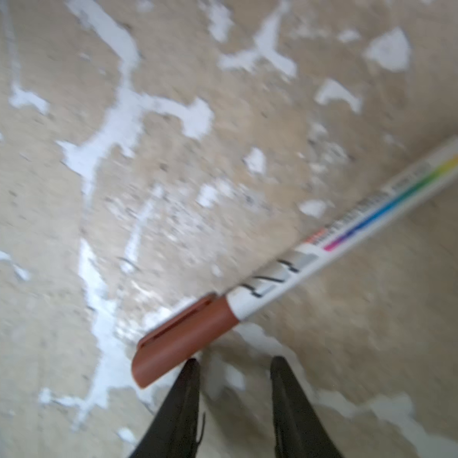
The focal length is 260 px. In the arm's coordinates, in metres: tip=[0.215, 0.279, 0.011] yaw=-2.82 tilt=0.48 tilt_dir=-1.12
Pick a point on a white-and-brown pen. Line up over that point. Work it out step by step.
White-and-brown pen: pixel (354, 229)
Where the gripper would land: (233, 370)
Offset right in the image ~ 0.042 m
Offset up in the image ~ 0.050 m
Image right, in the arm's axes = (cos(yaw), sin(yaw)) = (cos(-2.82), sin(-2.82)) = (-0.949, -0.316)
Image up, in the arm's axes = (-sin(yaw), cos(yaw)) = (0.316, -0.949)
Move = offset right * image right + offset up * image up = 0.042 * (-0.949, -0.316) + 0.050 * (0.316, -0.949) = (-0.024, -0.061) m
Goal = tip + move = (0.215, 0.279) + (-0.024, -0.061) = (0.191, 0.218) m
Length of the move = sqrt((-0.024)**2 + (-0.061)**2) = 0.066 m
Already lined up (within 0.02 m)? 0.066 >= 0.02, so no
